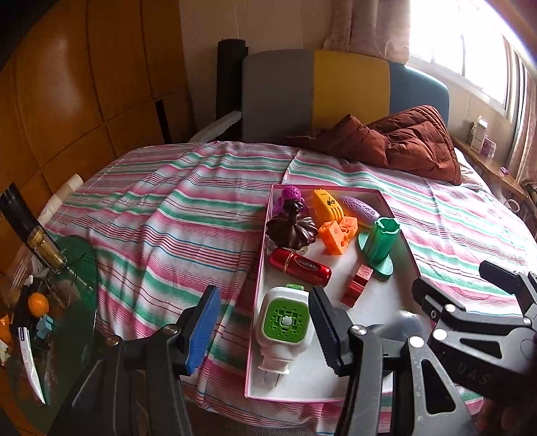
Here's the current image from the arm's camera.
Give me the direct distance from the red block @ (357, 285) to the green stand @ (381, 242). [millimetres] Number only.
65
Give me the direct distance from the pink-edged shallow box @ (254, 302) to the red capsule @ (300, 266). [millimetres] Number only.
64
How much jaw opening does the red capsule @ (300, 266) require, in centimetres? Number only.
2.5
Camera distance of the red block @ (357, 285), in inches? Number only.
7.4
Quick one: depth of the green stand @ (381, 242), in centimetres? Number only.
21.3
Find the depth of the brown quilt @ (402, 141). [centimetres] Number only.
42.5
